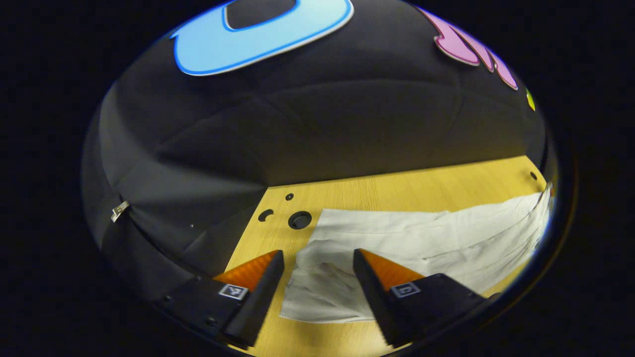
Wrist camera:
Tell me how far it is between the surface at x=305, y=169 and the surface at x=418, y=81.
30.6 cm
I want to know how far the surface at x=387, y=189 is from the camera.
34.4 cm
How far is the surface at x=294, y=128 away from the surface at x=297, y=240?
24.1 cm
What is the distance between the camera and the surface at x=294, y=128?
25.4 cm
